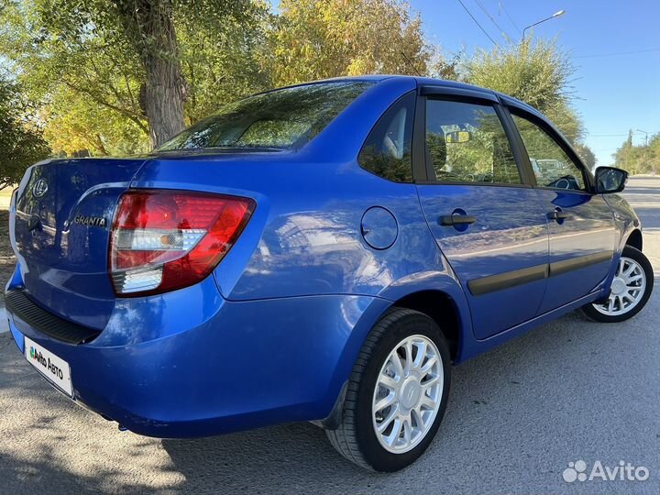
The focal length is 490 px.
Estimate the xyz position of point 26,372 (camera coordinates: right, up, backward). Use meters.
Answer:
(-2.06, -0.85, -3.35)

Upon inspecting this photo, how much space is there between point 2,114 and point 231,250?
10.3 metres

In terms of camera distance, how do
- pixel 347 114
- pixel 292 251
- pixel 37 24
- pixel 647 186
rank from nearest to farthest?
pixel 292 251, pixel 347 114, pixel 37 24, pixel 647 186

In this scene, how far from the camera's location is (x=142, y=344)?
1560 millimetres

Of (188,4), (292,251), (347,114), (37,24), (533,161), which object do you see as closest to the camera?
(292,251)

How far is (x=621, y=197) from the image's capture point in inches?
161

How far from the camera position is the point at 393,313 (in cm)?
213

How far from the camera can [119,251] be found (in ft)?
5.34

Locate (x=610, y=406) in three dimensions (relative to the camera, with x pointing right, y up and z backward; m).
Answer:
(1.62, -0.92, -2.85)

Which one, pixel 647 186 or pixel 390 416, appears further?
pixel 647 186

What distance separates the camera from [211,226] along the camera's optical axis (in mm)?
1618

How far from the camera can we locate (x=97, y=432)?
264cm

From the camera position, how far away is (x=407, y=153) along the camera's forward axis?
7.56ft

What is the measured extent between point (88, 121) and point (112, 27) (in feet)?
36.5

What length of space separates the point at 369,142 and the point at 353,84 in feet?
1.77

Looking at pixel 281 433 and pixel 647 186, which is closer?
pixel 281 433

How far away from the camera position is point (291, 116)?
7.81 feet

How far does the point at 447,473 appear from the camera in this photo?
2246 millimetres

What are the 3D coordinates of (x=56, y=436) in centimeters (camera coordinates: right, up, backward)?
(-143, -99, -258)

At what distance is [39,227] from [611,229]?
3721mm

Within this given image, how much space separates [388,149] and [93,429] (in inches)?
84.3

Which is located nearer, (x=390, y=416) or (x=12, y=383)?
(x=390, y=416)

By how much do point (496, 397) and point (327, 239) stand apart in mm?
1808
